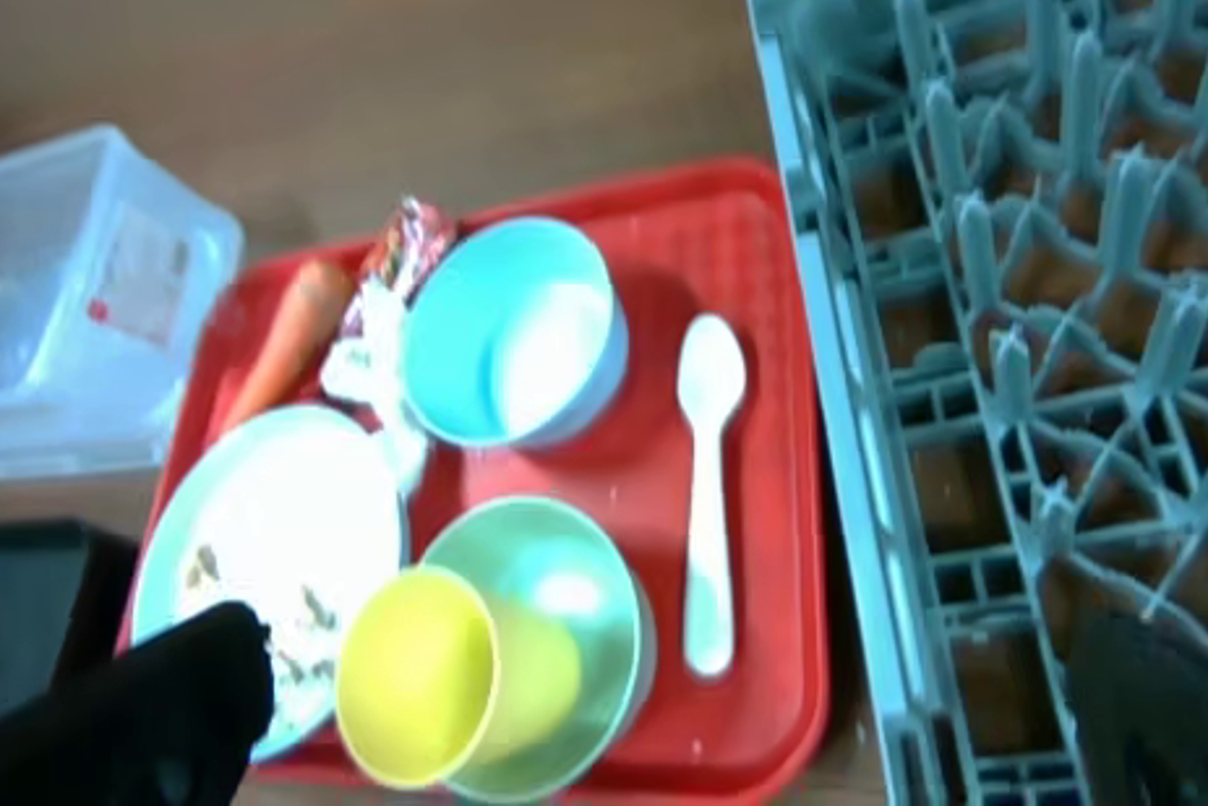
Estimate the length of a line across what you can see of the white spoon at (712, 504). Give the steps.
Actual span ≈ 15.9 cm
Edge pixels: (712, 316), (712, 676)
Apparent span = 676 − 316 = 360 px
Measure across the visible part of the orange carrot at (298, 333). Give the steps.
Actual span ≈ 9.8 cm
Edge pixels: (260, 410), (333, 263)
Apparent span = √((333 − 260)² + (410 − 263)²) = 164 px
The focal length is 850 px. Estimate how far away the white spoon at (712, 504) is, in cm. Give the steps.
Distance from the camera = focal length × actual span / apparent span = 850 × 15.9 / 360 = 37.5 cm
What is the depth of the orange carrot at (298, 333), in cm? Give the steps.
Distance from the camera = focal length × actual span / apparent span = 850 × 9.8 / 164 = 50.8 cm
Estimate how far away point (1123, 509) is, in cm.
31.2
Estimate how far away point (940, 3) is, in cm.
41.0
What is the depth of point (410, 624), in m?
0.334
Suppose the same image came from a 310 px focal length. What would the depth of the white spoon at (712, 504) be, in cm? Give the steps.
Distance from the camera = focal length × actual span / apparent span = 310 × 15.9 / 360 = 13.7 cm
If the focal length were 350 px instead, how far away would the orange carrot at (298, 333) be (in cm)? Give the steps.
Distance from the camera = focal length × actual span / apparent span = 350 × 9.8 / 164 = 20.9 cm
